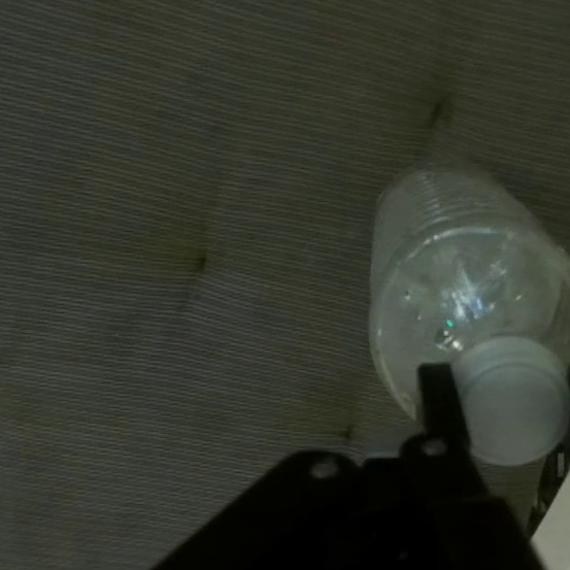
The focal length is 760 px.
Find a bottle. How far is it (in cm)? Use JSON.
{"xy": [481, 293], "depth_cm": 18.6}
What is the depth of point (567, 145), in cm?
35.0
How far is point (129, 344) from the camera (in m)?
0.362
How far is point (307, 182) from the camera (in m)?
0.343
